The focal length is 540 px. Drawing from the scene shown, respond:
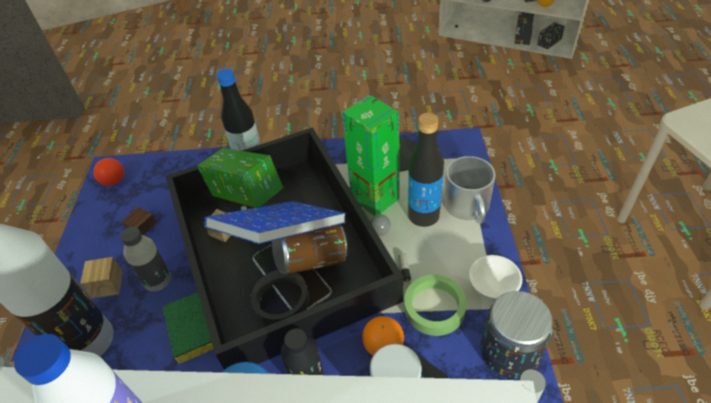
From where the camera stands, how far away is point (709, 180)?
1944mm

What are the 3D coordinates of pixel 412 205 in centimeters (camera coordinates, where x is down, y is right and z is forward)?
(0.7, 10.2, 96.1)

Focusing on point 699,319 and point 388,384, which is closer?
point 388,384

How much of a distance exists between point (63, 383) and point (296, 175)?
29.95 inches

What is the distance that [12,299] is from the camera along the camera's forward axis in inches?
27.51

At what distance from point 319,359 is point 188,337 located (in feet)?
0.725

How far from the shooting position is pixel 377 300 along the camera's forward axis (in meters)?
0.848

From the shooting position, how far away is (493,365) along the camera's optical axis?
783 millimetres

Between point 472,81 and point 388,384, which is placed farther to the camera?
point 472,81

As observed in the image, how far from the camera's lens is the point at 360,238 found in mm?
975

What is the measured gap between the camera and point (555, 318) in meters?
1.667

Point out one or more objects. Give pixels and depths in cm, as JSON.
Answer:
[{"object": "book", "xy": [274, 221], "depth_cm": 82.8}, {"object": "cube", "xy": [101, 277], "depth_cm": 90.0}, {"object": "bowl", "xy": [495, 276], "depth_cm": 90.3}, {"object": "bottle", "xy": [301, 354], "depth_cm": 73.2}]

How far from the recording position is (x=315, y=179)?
1.083 metres

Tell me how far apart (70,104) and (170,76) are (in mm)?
480

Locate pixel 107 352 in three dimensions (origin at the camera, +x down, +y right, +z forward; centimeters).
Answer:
(24.2, -39.8, 85.9)

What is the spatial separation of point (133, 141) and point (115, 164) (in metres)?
1.380

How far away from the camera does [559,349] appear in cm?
159.9

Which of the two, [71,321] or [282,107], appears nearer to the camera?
[71,321]
